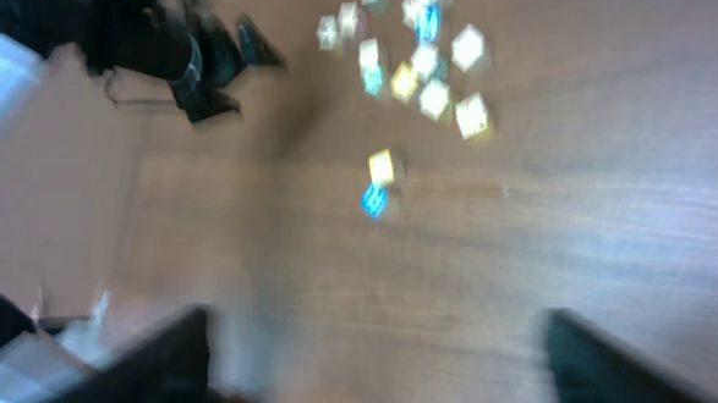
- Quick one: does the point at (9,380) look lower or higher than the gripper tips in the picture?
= lower
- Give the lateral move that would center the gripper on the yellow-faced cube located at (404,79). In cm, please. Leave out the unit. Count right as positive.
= +1.7
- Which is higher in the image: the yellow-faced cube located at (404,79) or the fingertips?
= the yellow-faced cube located at (404,79)
